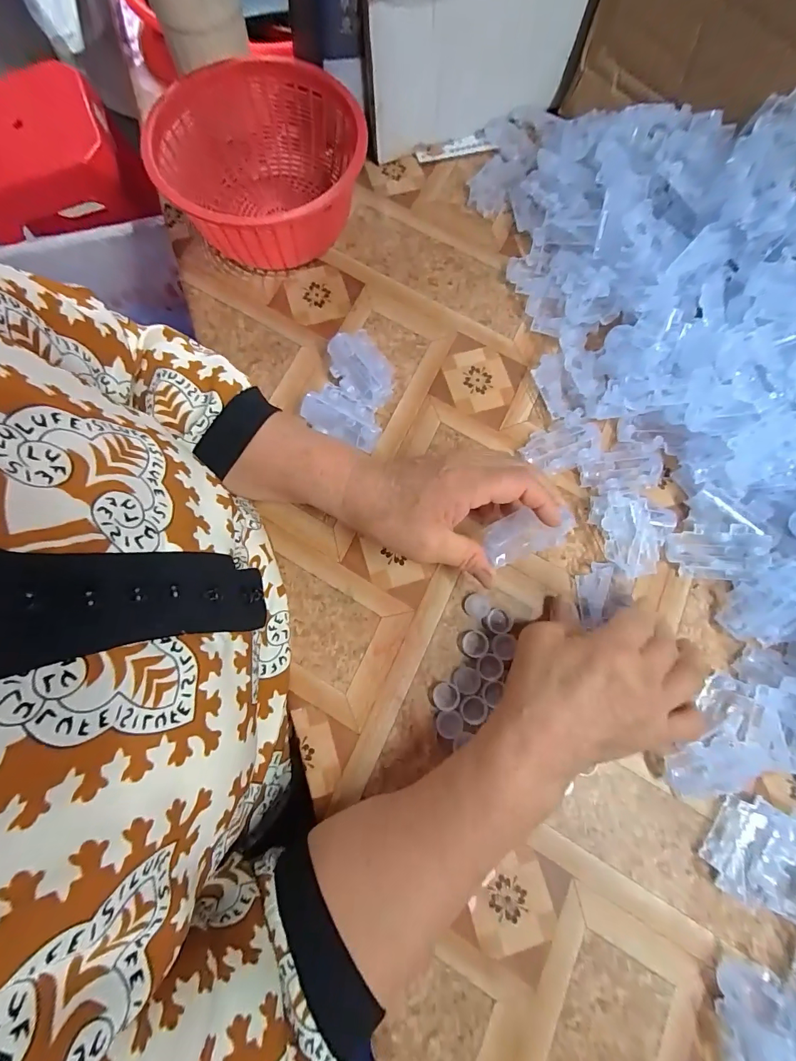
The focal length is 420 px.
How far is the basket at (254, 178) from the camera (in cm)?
39.0
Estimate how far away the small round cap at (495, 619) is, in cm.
33.8
